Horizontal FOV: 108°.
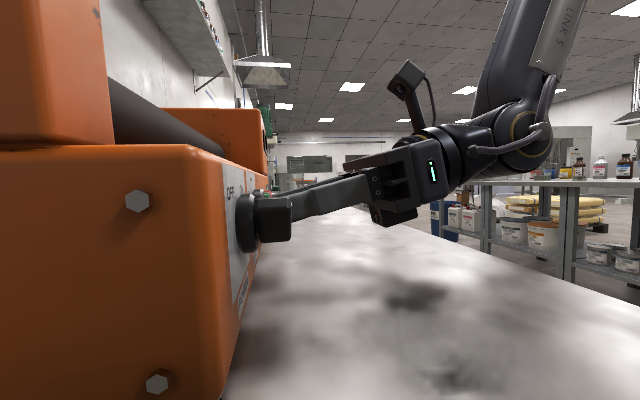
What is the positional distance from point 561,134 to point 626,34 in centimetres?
326.5

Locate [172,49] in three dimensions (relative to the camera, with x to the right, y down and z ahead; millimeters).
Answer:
(-784, -800, 1250)

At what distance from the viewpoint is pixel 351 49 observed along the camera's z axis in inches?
183.00

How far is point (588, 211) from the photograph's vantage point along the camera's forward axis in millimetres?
3338

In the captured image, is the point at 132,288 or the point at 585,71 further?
the point at 585,71

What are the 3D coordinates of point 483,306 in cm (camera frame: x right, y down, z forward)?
(10.0, 6.5, 14.4)

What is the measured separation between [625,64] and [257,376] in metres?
10.101

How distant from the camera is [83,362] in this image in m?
0.074

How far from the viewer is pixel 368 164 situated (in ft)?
0.660

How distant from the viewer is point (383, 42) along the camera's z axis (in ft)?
14.598

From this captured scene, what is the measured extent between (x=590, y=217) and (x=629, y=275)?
2.877m

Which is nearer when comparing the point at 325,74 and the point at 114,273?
the point at 114,273

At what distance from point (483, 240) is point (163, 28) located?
2.938 metres

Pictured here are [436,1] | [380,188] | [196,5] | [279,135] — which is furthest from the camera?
[279,135]

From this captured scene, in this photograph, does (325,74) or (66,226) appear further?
(325,74)

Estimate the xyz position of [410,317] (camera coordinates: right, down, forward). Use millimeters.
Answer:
(52, 68, 136)

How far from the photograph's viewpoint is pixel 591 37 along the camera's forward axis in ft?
15.004

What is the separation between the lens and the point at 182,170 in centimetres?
7.4

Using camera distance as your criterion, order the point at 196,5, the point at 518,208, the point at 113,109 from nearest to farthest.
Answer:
1. the point at 113,109
2. the point at 196,5
3. the point at 518,208

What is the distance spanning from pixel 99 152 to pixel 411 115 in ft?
0.780

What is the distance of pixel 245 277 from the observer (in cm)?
14.5

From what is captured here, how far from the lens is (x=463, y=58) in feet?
17.030

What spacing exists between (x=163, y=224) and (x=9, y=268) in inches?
1.68
